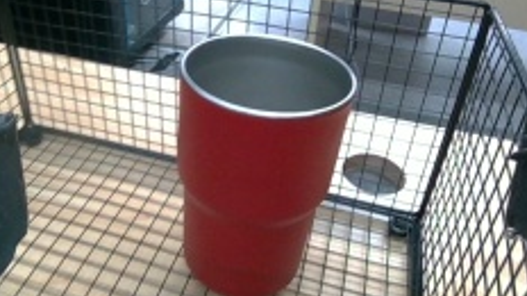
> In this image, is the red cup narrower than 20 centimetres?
Yes
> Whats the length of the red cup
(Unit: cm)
14.9 centimetres
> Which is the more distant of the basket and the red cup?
The basket
